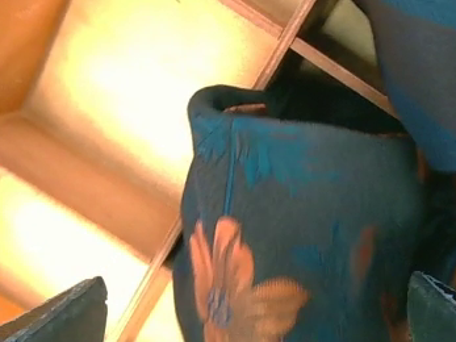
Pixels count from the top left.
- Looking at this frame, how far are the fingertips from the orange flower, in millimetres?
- 32 mm
